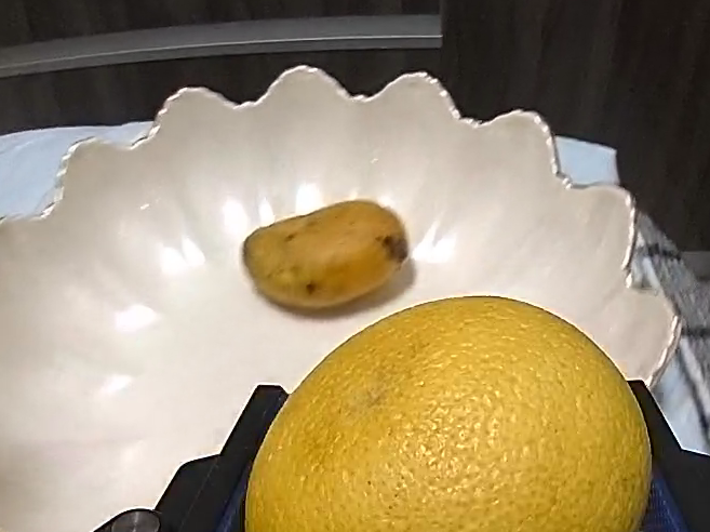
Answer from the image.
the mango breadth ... 45 millimeters.
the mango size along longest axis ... 72 millimeters.
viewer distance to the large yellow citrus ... 72 millimeters.
